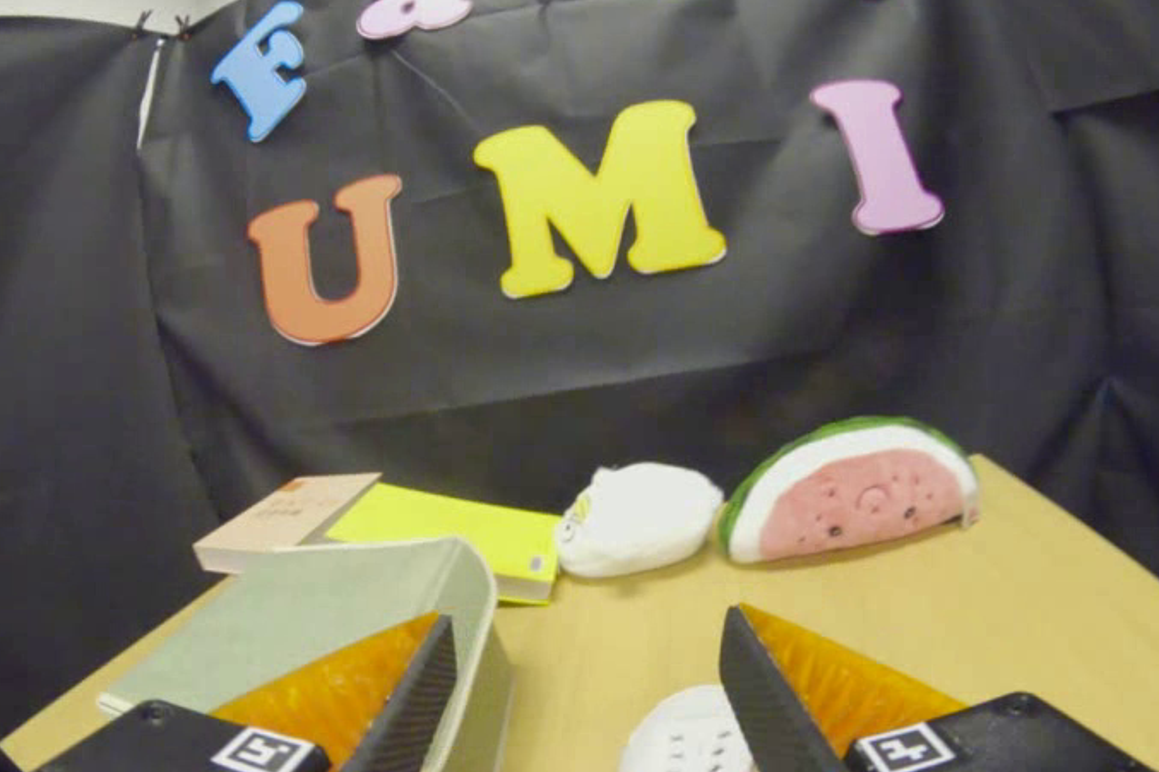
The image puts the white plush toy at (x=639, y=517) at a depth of 22 in.
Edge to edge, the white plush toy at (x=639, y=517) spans 7 in.
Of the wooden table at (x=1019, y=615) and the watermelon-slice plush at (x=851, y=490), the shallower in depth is the wooden table.
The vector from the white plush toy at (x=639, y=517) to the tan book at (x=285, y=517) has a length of 17 in.
